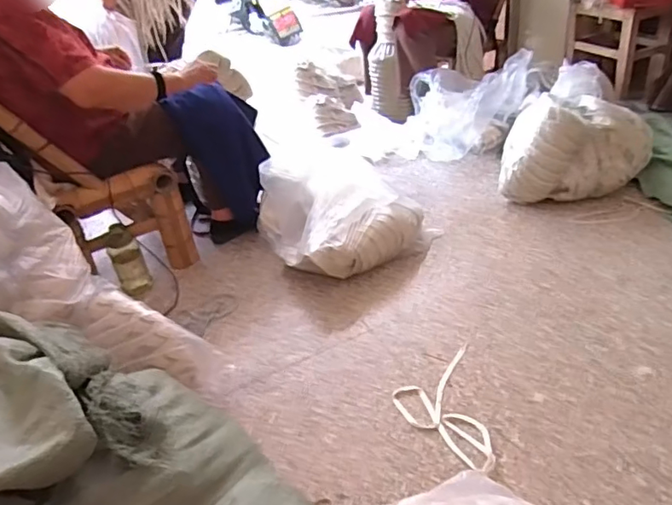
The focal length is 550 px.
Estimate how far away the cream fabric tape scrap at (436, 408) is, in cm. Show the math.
Endpoints: (459, 348), (490, 471)
True size: about 25.0 cm
Size in the image = sqrt((490 - 459)^2 + (471 - 348)^2) = 127 px
Distance from the camera = focal length * true size / size in the image = 550 * 25.0 / 127 = 108.3 cm
